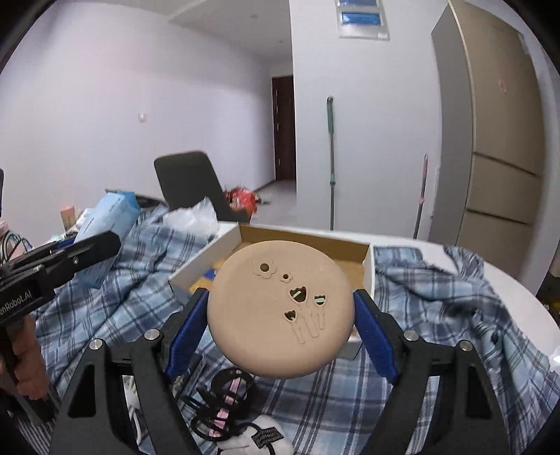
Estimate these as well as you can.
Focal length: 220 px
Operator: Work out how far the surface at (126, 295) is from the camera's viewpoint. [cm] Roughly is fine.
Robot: 26 cm
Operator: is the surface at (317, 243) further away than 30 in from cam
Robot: nope
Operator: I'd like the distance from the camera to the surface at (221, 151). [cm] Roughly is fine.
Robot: 255 cm
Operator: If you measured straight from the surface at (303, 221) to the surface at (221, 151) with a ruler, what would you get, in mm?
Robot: 1691 mm
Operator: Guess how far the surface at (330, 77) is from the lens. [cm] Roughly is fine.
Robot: 104 cm
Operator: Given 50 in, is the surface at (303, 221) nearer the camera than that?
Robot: nope
